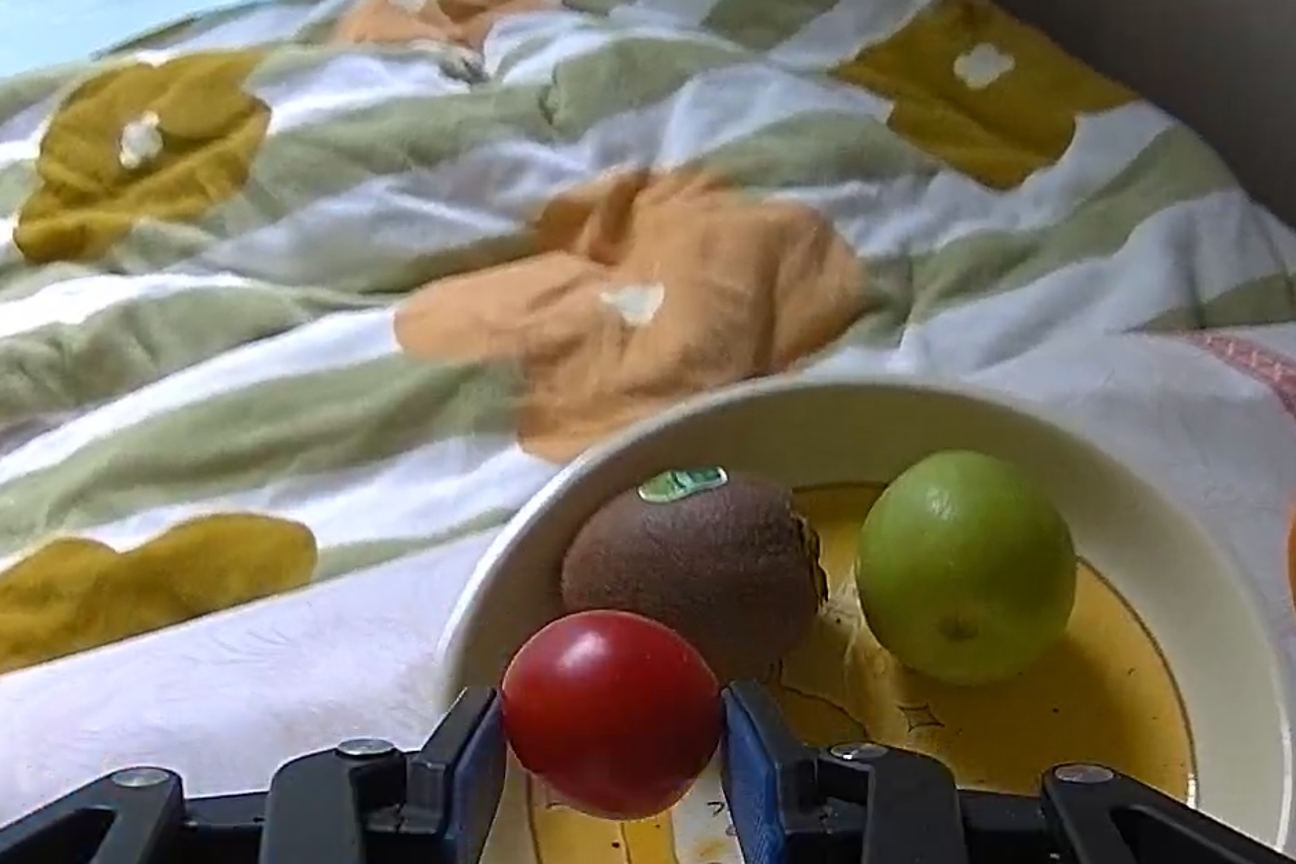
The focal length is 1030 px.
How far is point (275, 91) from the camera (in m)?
0.743
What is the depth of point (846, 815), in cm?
10.5
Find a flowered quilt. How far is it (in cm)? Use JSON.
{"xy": [356, 239], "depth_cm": 68.0}
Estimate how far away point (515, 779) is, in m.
0.232
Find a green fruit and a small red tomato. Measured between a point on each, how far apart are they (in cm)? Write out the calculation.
Green fruit: at (964, 563), depth ~ 21.3 cm
Small red tomato: at (614, 715), depth ~ 13.7 cm
Difference across the image ~ 7.6 cm
Depth difference = 21.3 - 13.7 = 7.6 cm
Total distance = sqrt(difference across the image**2 + depth difference**2) = sqrt(7.6**2 + 7.6**2) = 10.7 cm
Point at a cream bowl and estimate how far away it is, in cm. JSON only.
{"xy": [1253, 694], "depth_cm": 20.2}
